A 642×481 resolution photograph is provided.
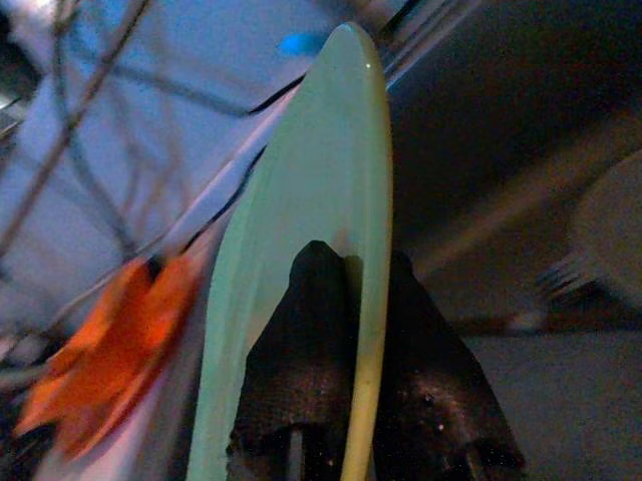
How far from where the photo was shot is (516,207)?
1.169 ft

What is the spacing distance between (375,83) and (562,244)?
0.979ft

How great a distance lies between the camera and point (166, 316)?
0.382 metres

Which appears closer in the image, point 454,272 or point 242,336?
point 242,336

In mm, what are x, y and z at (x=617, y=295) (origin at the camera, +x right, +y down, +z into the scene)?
(201, 40, 266)

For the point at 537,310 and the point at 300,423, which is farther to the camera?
the point at 537,310

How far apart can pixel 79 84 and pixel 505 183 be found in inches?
16.82

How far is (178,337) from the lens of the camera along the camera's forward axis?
14.05 inches

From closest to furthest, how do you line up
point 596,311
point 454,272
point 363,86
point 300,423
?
1. point 300,423
2. point 363,86
3. point 596,311
4. point 454,272

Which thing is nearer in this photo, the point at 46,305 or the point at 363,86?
the point at 363,86

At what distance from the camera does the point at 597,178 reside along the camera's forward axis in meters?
0.317

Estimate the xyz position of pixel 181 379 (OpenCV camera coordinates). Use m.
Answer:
(-0.103, 0.108, 0.301)

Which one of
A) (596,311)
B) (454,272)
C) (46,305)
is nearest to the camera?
(596,311)

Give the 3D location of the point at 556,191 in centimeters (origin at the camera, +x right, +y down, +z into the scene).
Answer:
(20.2, -3.7, 33.6)

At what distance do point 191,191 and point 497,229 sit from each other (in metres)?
0.355

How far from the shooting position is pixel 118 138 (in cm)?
44.5

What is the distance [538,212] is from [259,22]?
31.0 cm

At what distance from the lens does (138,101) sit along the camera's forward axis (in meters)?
0.419

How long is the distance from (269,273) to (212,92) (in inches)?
11.80

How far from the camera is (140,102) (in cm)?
42.0

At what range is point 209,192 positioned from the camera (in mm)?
498

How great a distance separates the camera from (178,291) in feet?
1.327

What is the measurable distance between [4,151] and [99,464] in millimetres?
362
